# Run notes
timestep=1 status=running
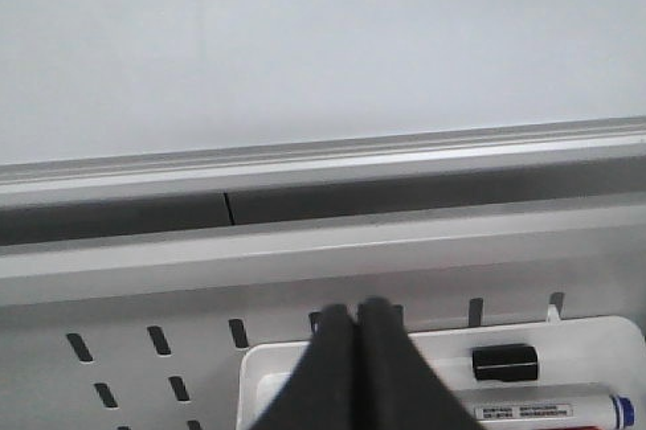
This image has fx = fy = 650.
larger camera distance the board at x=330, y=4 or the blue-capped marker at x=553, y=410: The blue-capped marker.
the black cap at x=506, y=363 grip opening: 0.7 inches.
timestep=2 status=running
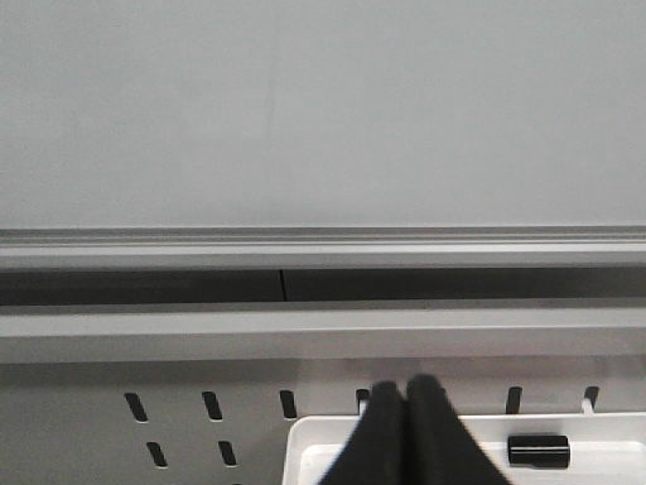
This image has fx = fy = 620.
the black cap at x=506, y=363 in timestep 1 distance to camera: 13.1 inches.
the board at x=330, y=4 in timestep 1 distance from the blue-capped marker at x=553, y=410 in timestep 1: 8.8 inches.
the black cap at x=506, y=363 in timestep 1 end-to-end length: 1.3 inches.
